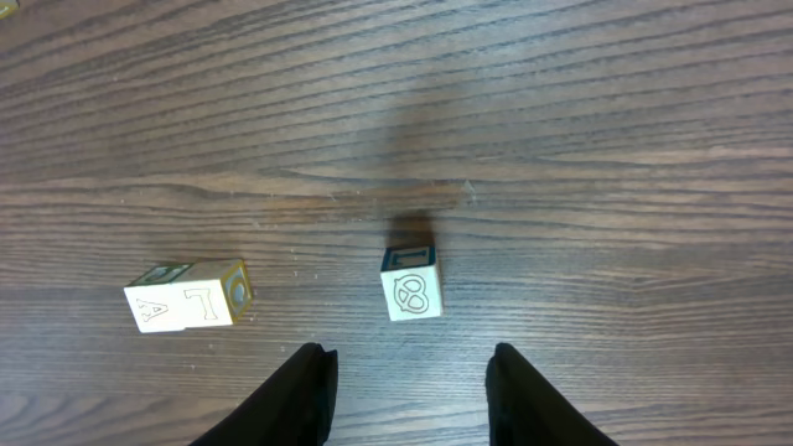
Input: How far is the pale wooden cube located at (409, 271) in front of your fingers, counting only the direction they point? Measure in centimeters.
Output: Looking down the gripper's axis, the fingertips are behind the pale wooden cube located at (409, 271) by 10.5 cm.
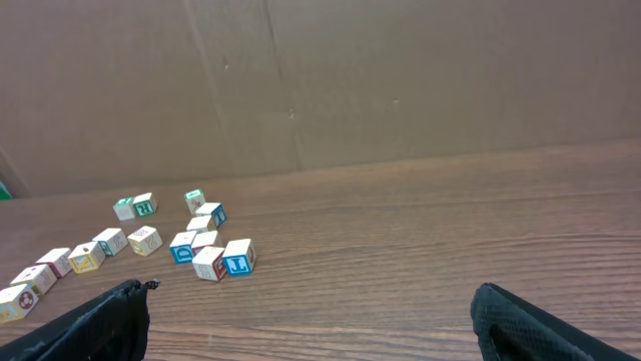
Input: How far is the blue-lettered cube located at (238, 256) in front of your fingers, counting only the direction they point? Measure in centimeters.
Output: Looking down the gripper's axis, the fingertips are behind the blue-lettered cube located at (238, 256) by 24.0 cm.
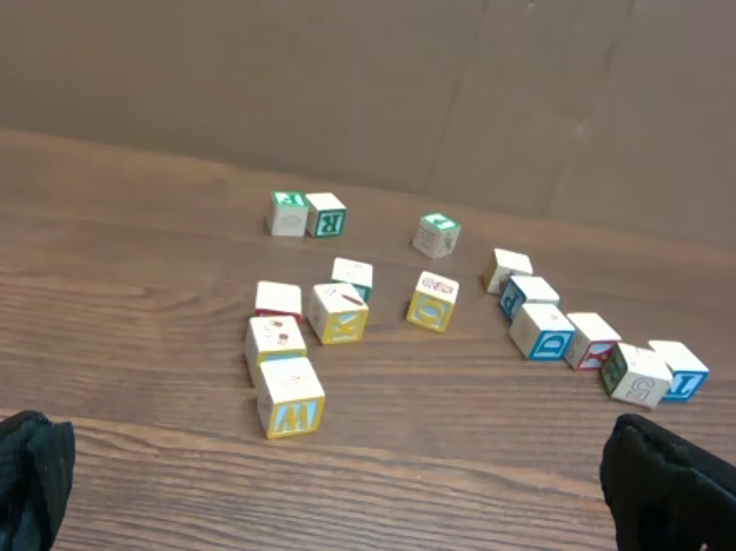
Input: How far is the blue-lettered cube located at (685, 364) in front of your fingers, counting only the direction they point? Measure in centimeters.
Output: Looking down the gripper's axis, the fingertips are behind the blue-lettered cube located at (685, 364) by 23.3 cm.
